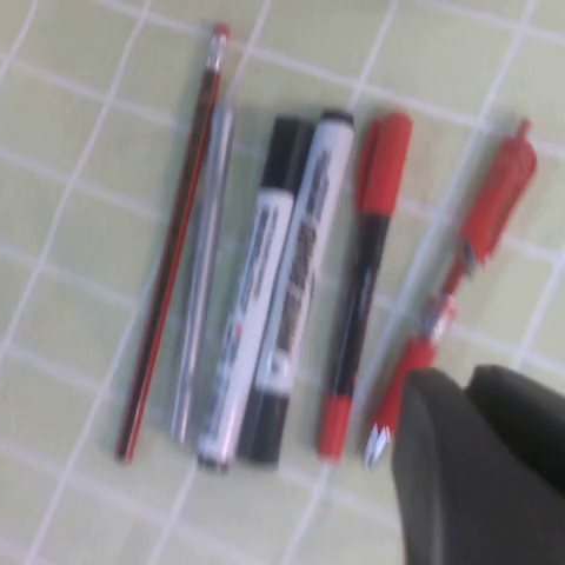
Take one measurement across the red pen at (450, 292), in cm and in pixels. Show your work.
Real size ≈ 13.4 cm
Edge pixels: (366, 462), (526, 140)
Size in pixels = √((526 - 366)² + (462 - 140)²) = 360 px
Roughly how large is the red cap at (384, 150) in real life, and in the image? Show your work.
Real size ≈ 3.9 cm
Edge pixels: (371, 213), (393, 113)
Size in pixels = √((393 - 371)² + (213 - 113)²) = 102 px
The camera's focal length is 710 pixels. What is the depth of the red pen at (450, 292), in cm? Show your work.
Distance from the camera = focal length × real size / size in pixels = 710 × 13.4 / 360 = 26.4 cm
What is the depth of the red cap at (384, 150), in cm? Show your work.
Distance from the camera = focal length × real size / size in pixels = 710 × 3.9 / 102 = 27.1 cm
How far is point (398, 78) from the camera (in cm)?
28.2
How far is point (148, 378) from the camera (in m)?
0.290
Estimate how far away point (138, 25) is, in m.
0.303
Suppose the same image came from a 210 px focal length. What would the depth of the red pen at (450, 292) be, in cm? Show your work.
Distance from the camera = focal length × real size / size in pixels = 210 × 13.4 / 360 = 7.8 cm
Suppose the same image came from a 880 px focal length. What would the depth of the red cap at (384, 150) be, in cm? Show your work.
Distance from the camera = focal length × real size / size in pixels = 880 × 3.9 / 102 = 33.6 cm
